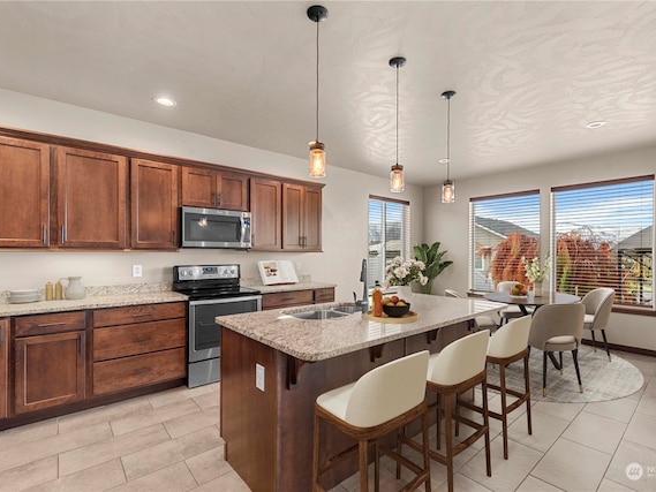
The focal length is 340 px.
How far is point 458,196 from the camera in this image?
632 centimetres

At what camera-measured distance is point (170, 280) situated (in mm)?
3893

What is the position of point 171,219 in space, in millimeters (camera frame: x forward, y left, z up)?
(3661, 1635, 277)

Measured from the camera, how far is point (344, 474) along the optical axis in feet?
6.87

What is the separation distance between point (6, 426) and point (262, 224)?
9.32 feet

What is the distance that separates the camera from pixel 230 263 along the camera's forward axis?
169 inches

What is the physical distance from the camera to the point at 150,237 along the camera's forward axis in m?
3.55

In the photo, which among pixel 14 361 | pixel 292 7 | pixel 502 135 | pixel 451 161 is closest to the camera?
pixel 292 7

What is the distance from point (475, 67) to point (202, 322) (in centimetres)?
329

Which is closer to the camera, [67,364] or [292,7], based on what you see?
[292,7]

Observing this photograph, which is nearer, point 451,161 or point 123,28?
point 123,28

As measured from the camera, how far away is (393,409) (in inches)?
61.5

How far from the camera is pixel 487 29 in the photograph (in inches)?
80.3

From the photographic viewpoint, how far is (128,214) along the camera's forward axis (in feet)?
11.3

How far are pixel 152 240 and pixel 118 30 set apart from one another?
194cm

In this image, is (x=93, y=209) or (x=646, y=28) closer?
(x=646, y=28)

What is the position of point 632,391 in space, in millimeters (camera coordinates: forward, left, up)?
(3187, -2952, -1408)

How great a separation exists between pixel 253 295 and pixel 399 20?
2.89m

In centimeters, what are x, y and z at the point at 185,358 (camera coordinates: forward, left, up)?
(346, 141, -112)

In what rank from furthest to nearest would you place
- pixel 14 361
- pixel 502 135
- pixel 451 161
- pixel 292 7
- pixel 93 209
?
pixel 451 161 > pixel 502 135 > pixel 93 209 > pixel 14 361 > pixel 292 7

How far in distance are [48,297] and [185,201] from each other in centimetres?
146

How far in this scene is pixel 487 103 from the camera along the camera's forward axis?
305cm

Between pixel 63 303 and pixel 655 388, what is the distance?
552 centimetres
